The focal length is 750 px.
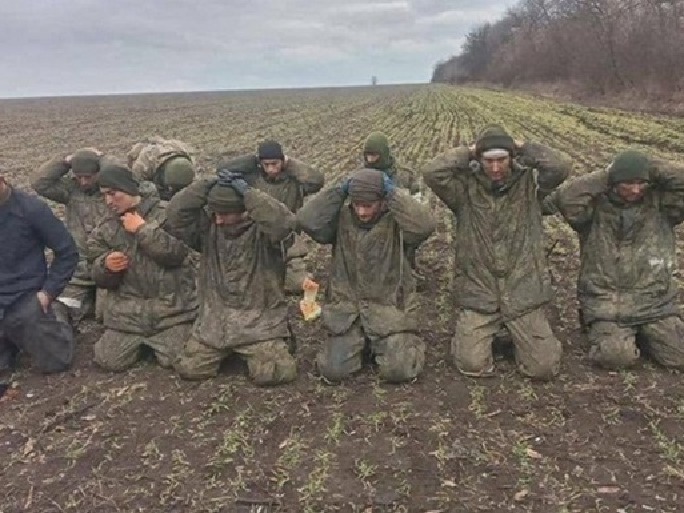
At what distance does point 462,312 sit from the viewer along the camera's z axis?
18.0 ft

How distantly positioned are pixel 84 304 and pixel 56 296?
115 centimetres

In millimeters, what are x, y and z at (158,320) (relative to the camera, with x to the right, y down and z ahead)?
(-1344, 468, 5504)

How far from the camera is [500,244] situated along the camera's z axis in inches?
209

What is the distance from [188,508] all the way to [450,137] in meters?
18.4

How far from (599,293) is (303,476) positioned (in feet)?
8.65

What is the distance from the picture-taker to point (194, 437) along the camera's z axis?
4.42 m

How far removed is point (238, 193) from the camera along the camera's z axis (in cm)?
504

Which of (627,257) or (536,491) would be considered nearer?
(536,491)

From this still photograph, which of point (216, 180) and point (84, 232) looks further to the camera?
point (84, 232)

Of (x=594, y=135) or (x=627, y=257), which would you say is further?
(x=594, y=135)

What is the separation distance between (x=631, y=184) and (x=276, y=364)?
2708 mm

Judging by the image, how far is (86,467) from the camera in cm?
415

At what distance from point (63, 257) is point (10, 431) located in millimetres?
1237

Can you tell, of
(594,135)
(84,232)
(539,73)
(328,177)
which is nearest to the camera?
(84,232)

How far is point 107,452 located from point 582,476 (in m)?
2.62

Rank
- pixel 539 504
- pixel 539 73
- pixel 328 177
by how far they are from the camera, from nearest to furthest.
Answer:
1. pixel 539 504
2. pixel 328 177
3. pixel 539 73

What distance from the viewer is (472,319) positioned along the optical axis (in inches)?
212

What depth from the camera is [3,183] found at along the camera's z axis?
5.01 meters

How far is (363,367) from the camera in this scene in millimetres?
5354

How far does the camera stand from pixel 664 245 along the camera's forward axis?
17.3 ft

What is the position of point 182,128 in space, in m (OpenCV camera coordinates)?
(-6.43, -5.15, 30.28)

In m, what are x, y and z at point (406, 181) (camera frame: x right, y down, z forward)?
(0.65, -0.76, 7.59)
